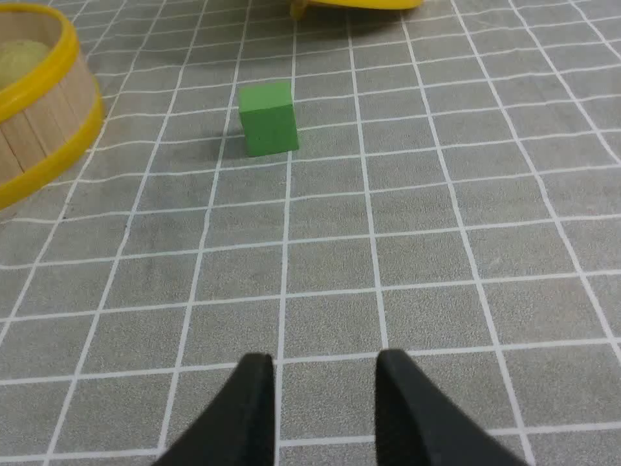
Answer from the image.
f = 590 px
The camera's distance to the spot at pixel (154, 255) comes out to thirty-four centimetres.
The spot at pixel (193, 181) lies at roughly thirty-nine centimetres from the camera.
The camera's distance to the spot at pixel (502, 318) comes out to twenty-eight centimetres.
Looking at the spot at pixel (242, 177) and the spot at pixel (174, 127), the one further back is the spot at pixel (174, 127).
